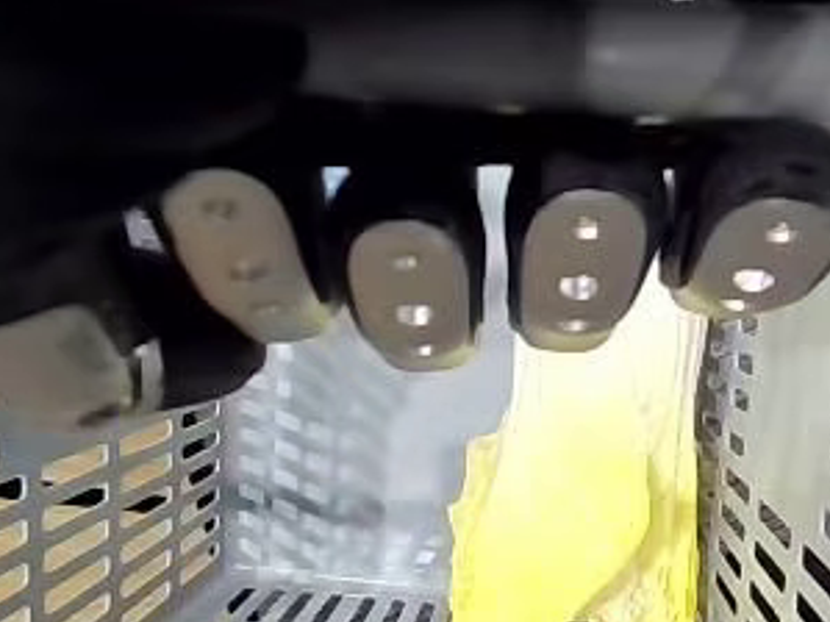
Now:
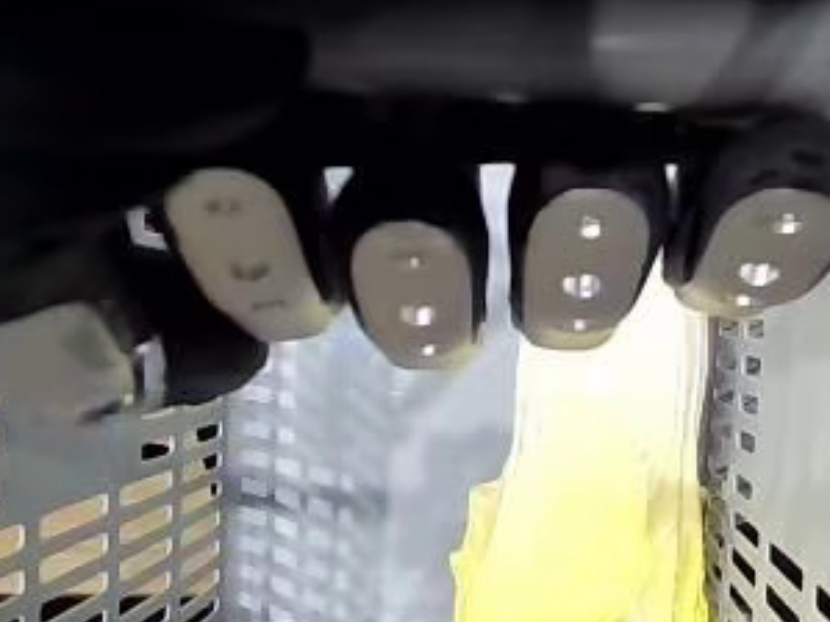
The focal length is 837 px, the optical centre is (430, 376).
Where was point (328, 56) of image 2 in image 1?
on the gripper
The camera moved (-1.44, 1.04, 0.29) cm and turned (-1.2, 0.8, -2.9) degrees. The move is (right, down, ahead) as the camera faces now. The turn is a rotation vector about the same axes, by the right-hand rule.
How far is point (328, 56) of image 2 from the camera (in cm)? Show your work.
In image 1: it moves with the camera, so can't triangulate
Depth ≈ 7.9 cm
